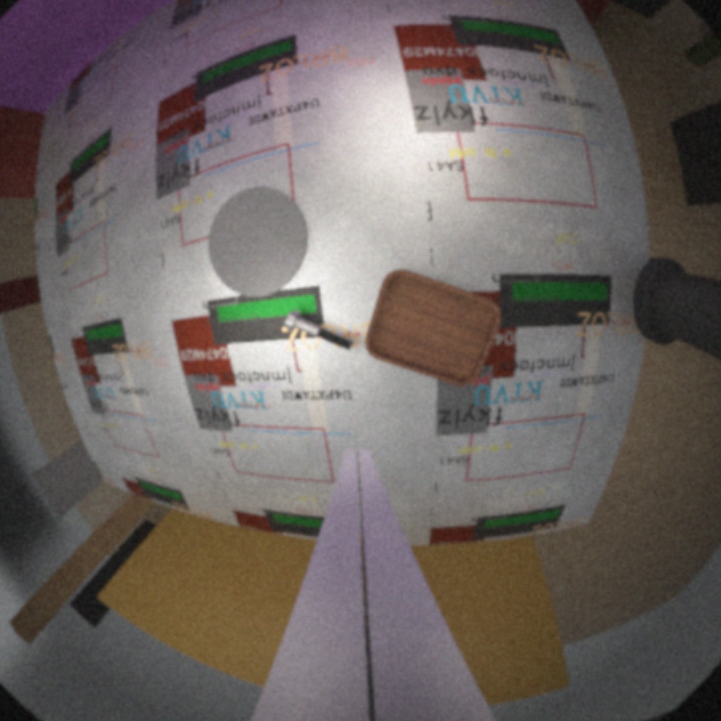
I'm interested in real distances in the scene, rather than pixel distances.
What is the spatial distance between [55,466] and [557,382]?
2.81m

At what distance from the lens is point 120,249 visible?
0.27m

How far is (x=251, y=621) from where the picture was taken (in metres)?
0.39

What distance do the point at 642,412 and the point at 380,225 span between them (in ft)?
5.39

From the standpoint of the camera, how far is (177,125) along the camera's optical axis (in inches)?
8.41

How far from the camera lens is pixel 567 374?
0.803 ft

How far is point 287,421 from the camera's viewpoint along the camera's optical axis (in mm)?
305

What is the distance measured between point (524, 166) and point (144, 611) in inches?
36.13

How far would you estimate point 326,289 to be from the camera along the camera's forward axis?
25.5 cm

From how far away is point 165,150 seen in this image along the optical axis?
22.5 cm

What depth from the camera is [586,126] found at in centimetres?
16.3

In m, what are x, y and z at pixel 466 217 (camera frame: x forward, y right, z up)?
(0.217, 0.088, 0.117)

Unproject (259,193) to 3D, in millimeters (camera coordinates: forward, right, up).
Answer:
(230, -90, 149)

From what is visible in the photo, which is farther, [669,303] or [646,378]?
[646,378]

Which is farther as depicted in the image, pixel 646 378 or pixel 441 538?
pixel 646 378

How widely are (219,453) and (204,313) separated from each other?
179 millimetres

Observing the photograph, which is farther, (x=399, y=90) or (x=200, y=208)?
(x=200, y=208)

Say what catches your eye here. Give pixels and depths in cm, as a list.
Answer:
- bolt [315,329]: 25.3 cm
- coaster [257,241]: 24.5 cm
- tray [431,327]: 24.9 cm
